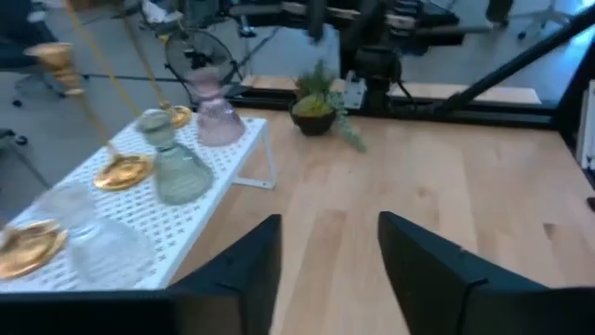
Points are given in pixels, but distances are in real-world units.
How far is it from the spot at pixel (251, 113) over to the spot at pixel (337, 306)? 510 mm
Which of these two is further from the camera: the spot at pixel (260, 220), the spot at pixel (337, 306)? the spot at pixel (260, 220)
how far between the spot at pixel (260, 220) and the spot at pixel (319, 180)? 130 mm
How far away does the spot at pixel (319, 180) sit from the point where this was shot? 545 mm
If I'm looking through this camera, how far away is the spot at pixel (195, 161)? 339 mm
